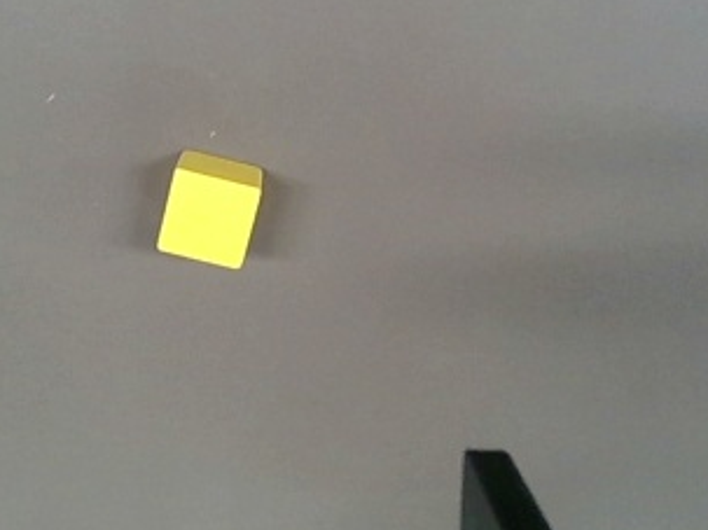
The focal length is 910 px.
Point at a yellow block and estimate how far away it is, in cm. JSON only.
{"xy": [213, 208], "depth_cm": 50.8}
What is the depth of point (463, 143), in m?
0.544
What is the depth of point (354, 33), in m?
0.532
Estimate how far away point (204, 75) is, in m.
0.539
